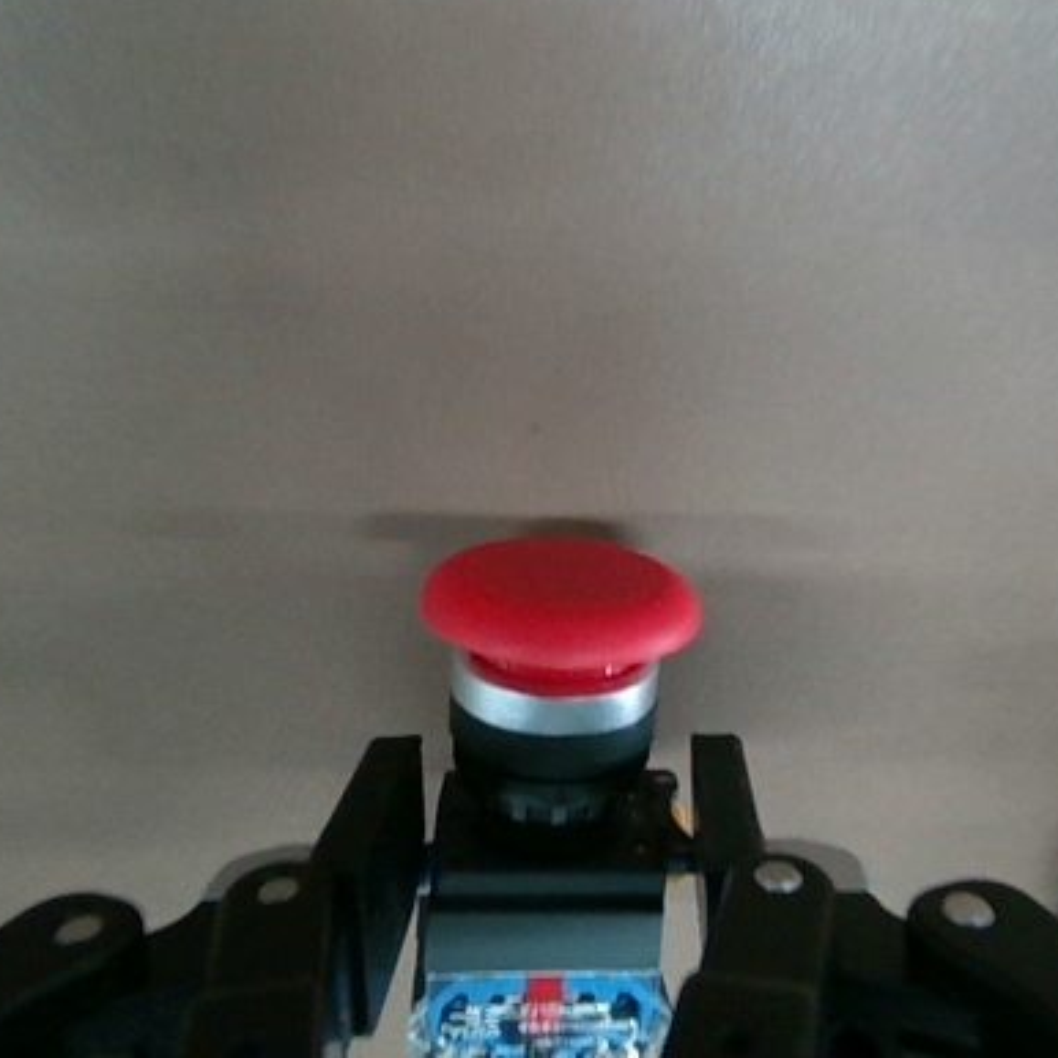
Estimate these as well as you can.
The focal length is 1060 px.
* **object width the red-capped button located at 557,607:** 4 cm
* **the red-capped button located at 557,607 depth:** 13 cm
